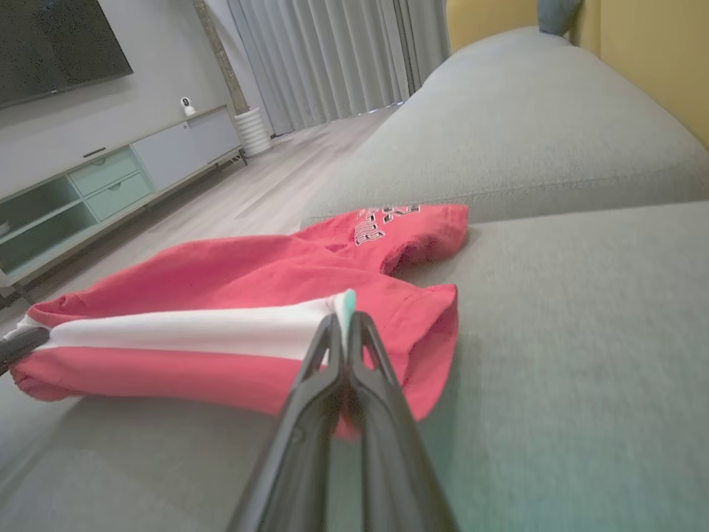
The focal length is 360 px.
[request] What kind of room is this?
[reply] It looks like a living room.
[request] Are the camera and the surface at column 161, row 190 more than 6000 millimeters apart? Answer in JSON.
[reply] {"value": false}
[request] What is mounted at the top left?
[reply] A flat-screen TV
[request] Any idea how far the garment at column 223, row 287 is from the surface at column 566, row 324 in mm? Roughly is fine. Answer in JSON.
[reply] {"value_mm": 216}
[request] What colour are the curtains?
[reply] The curtains are grey.
